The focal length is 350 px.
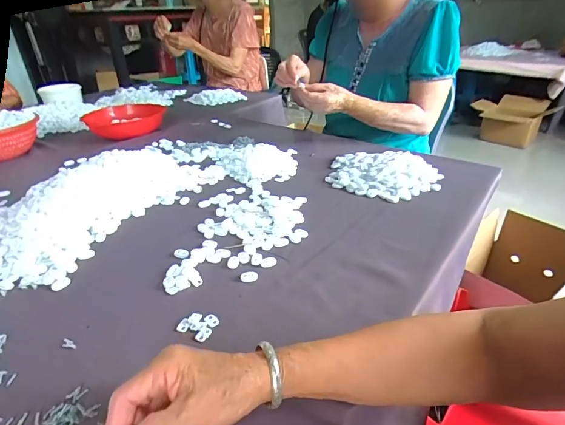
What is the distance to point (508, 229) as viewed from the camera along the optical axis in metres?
1.081

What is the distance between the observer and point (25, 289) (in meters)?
0.475

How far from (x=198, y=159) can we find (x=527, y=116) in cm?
241.4

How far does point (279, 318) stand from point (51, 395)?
0.240 meters

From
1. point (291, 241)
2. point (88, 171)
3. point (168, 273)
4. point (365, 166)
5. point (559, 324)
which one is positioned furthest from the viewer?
point (365, 166)

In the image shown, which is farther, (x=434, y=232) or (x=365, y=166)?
(x=365, y=166)

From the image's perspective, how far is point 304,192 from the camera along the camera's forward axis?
0.703 meters

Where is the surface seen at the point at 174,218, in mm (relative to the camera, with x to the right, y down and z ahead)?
(-193, 10, 635)

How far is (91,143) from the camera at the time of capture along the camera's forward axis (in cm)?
103.4

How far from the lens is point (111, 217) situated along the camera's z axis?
0.618 m

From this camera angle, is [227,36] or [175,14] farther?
[175,14]

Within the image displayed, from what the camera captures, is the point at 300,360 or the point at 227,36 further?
the point at 227,36

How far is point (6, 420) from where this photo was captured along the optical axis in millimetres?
322

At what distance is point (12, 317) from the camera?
430mm

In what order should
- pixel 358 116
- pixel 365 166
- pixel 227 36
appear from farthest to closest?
pixel 227 36 > pixel 358 116 > pixel 365 166

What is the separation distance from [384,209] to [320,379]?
40.0 centimetres

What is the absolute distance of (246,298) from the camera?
447 millimetres

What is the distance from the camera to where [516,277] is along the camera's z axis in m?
1.096

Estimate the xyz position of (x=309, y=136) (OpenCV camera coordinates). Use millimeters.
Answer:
(77, -218, 1014)

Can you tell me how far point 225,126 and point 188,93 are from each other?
23.08 inches

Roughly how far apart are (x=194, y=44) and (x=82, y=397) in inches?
54.91

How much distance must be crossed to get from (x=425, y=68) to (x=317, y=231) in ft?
1.774

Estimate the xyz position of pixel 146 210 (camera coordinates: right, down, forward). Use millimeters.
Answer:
(-251, -4, 654)
